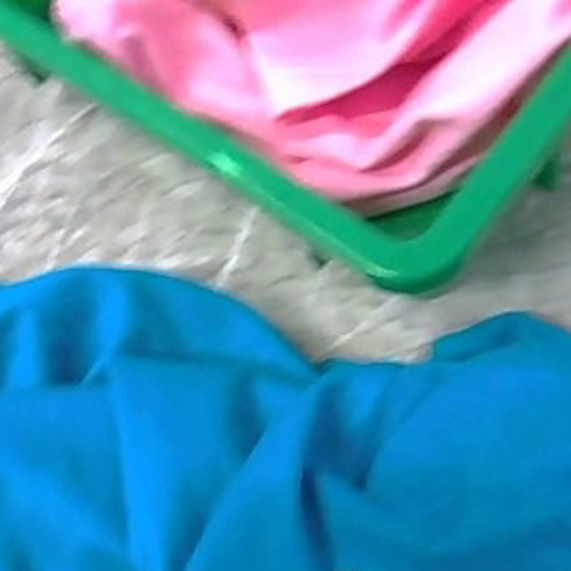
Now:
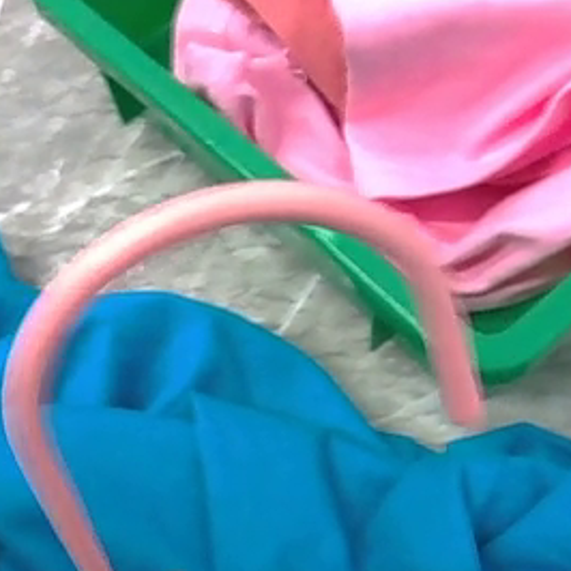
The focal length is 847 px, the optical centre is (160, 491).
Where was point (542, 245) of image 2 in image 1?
[465, 122]
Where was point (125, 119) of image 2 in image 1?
[40, 78]
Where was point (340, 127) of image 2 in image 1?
[243, 40]
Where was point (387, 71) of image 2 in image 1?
out of view
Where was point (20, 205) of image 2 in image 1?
out of view
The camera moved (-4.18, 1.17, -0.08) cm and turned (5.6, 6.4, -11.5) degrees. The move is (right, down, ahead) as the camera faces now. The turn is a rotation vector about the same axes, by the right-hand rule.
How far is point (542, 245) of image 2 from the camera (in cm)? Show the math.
Match in image 1: (465, 122)
Lens distortion: small
Without the rotation = (465, 122) rotated by (-5.6, -6.4, 11.5) degrees = (408, 281)
Shift in x = 408 - 542 = -134 px
Pixels from centre = 408 - 160 = 248 px
Depth = (focal length × move right - pixels from centre × move ahead) / shift = (847 × (-4.18) - 248 × (-0.08)) / (-134) = (-3540.46 - (-19.84)) / (-134) = -3520.62 / (-134) = 26.3 cm
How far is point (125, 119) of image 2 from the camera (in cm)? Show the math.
Match in image 1: (40, 78)
Lens distortion: small
Without the rotation = (40, 78) rotated by (-5.6, -6.4, 11.5) degrees = (25, 146)
Shift in x = 25 - 125 = -100 px
Pixels from centre = 25 - 160 = -135 px
Depth = (focal length × move right - pixels from centre × move ahead) / shift = (847 × (-4.18) - (-135) × (-0.08)) / (-100) = (-3540.46 - 10.8) / (-100) = -3551.26 / (-100) = 35.5 cm
